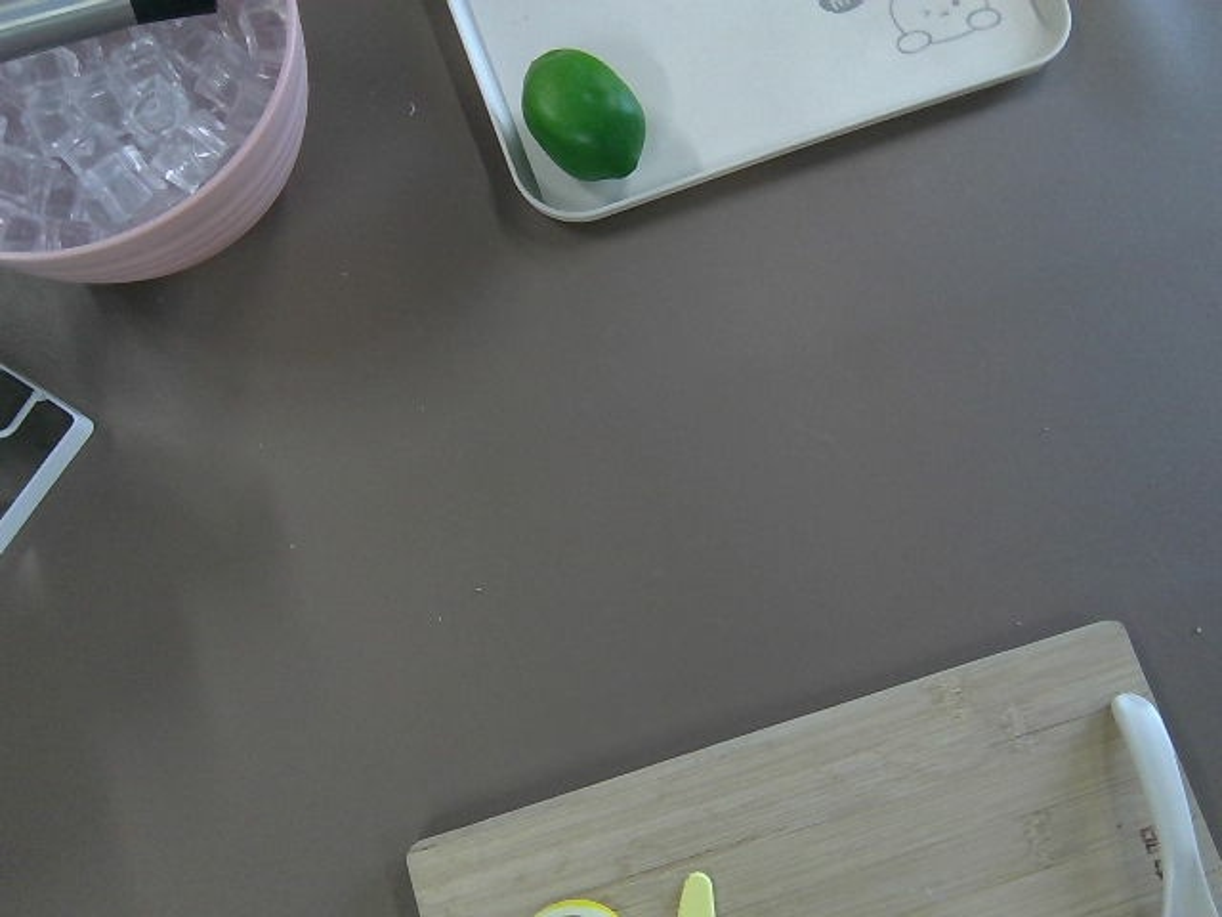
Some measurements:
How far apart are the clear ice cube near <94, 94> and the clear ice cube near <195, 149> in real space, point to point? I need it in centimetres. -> 5.7
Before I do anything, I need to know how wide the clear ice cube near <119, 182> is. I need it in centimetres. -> 2.5
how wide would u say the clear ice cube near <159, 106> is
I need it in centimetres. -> 3.0
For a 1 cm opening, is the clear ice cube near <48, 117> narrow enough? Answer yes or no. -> No
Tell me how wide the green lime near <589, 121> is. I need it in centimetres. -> 6.7
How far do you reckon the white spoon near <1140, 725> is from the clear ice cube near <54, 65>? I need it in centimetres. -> 55.6
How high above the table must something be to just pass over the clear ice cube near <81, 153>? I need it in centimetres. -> 6.4
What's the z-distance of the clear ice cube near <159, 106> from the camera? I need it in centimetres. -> 39.9
